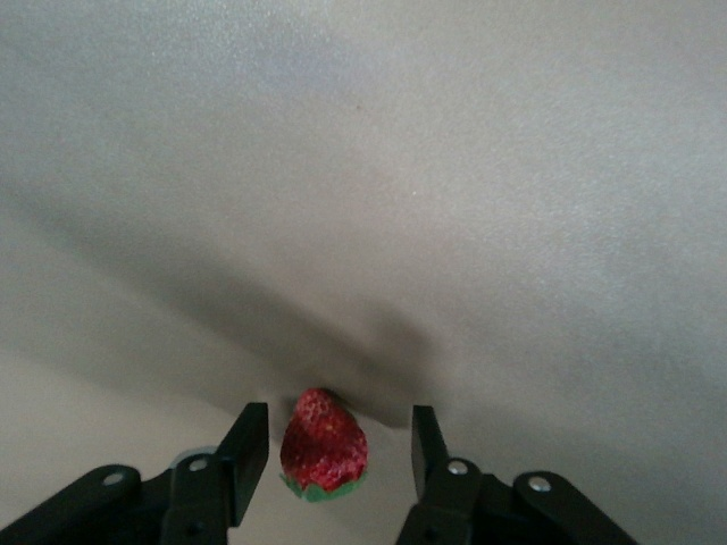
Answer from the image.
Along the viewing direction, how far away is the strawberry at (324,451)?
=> 0.148 metres
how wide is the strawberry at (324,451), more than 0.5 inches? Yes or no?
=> yes
